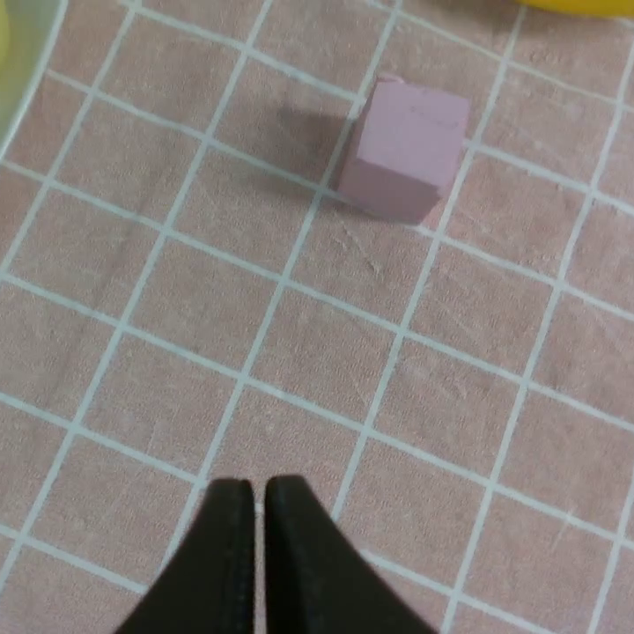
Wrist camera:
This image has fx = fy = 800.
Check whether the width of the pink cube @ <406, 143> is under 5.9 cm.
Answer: Yes
